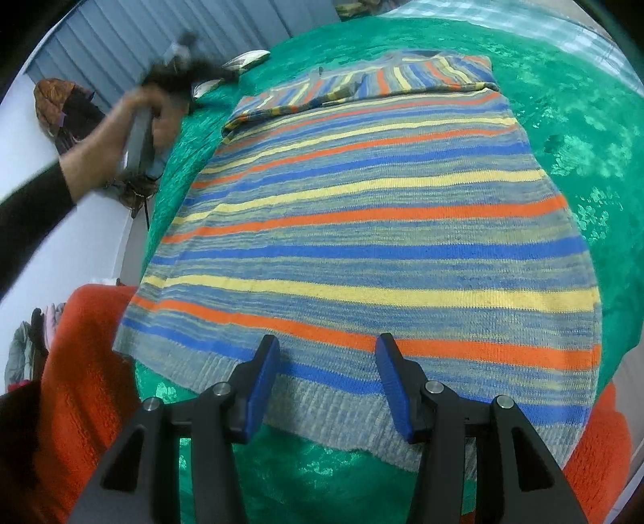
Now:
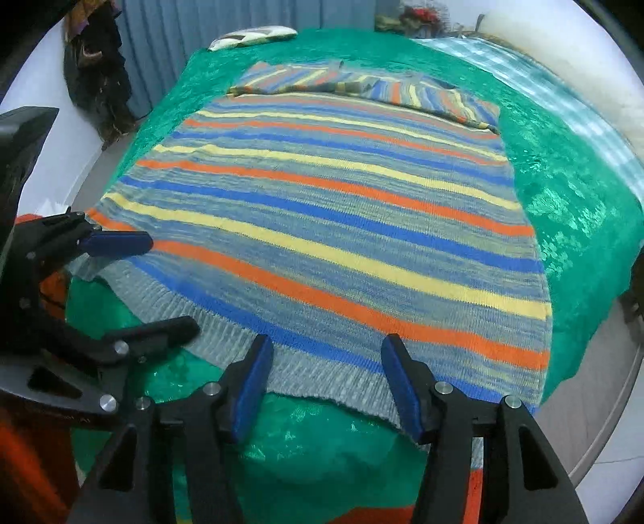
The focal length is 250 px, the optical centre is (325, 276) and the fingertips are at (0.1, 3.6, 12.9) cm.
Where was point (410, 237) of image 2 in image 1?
[433, 253]
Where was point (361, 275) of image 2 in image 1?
[390, 309]
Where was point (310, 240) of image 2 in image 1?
[334, 284]
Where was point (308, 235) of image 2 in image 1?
[331, 279]
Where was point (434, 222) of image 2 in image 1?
[455, 228]
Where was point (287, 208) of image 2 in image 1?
[305, 255]
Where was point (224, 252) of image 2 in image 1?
[258, 313]
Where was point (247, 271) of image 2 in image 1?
[281, 326]
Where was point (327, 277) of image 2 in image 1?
[358, 319]
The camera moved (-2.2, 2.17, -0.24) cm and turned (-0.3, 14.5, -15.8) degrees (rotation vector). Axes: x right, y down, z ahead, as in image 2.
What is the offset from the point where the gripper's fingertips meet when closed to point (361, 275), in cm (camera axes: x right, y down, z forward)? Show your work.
In image 1: (390, 309)
Lens distortion: small
With the camera's turn undone = (390, 309) rotated by (0.3, -14.5, 15.8) degrees = (315, 314)
Shift in x = 315 − 361 = -46 px
Pixels from centre = 315 − 325 = -10 px
Depth = (focal length × move right − pixels from centre × move ahead) ÷ shift = (250 × (-2.2) − (-10) × (-0.24)) ÷ (-46) = (-550 − 2.4) ÷ (-46) = -552.4 ÷ (-46) = 12.0 cm
Right of the camera = (x − centre x) × depth ÷ focal length = (361 − 325) × 12.0 ÷ 250 = 1.7 cm
Down from the camera = (y − centre y) × depth ÷ focal length = (275 − 276) × 12.0 ÷ 250 = 0.0 cm
From the fingertips = (right, down, depth) − fingertips = (1.7, 0.0, 12.0) − (0.1, 3.6, 12.9) = (1.6, -3.6, -0.9) cm
Is that point where the fingertips would close? no
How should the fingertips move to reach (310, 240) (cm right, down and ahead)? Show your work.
In image 1: (334, 284)
Lens distortion: small
With the camera's turn undone = (334, 284) rotated by (0.3, -14.5, 15.8) degrees = (268, 276)
Shift in x = 268 − 310 = -42 px
Pixels from centre = 268 − 325 = -57 px
Depth = (focal length × move right − pixels from centre × move ahead) ÷ shift = (250 × (-2.2) − (-57) × (-0.24)) ÷ (-42) = (-550 − 13.68) ÷ (-42) = -563.68 ÷ (-42) = 13.4 cm
Right of the camera = (x − centre x) × depth ÷ focal length = (310 − 325) × 13.4 ÷ 250 = -0.8 cm
Down from the camera = (y − centre y) × depth ÷ focal length = (240 − 276) × 13.4 ÷ 250 = -1.9 cm
From the fingertips = (right, down, depth) − fingertips = (-0.8, -1.9, 13.4) − (0.1, 3.6, 12.9) = (-0.9, -5.5, 0.5) cm
Is that point where the fingertips would close? no
